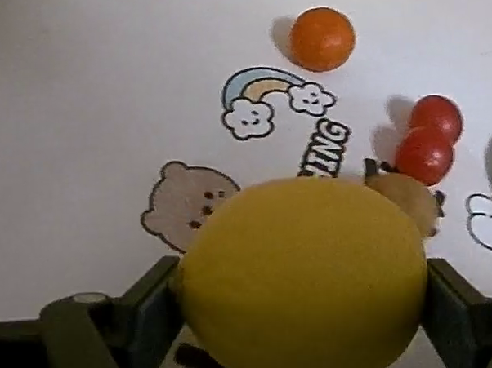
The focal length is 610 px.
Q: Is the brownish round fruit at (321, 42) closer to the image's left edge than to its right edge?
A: no
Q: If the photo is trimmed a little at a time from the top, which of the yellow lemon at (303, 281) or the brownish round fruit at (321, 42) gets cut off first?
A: the brownish round fruit
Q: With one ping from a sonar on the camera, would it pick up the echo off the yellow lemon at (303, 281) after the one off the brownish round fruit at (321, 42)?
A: no
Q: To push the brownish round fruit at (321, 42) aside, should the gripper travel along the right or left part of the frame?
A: right
